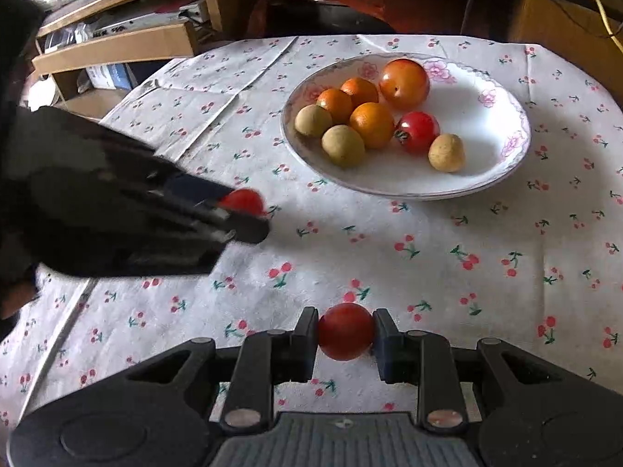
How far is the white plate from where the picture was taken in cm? roughly 25.5 centimeters
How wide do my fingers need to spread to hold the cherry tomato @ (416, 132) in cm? roughly 2.6 centimeters
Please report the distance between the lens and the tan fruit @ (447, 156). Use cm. roughly 20.3 centimeters
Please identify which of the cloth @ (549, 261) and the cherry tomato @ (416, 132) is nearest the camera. the cloth
